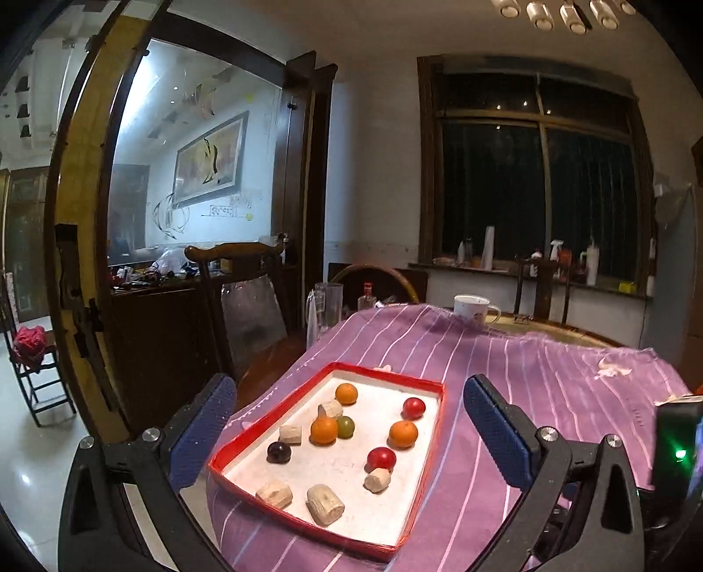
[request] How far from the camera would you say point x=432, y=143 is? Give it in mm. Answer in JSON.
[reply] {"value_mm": 1673}
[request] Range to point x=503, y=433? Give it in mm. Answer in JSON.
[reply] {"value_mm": 71}
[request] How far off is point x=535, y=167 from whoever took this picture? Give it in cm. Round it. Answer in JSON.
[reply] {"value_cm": 142}
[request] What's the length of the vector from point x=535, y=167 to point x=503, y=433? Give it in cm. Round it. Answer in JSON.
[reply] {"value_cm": 208}
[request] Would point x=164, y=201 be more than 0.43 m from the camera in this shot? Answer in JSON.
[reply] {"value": true}
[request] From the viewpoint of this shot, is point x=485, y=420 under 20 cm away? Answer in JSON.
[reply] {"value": true}
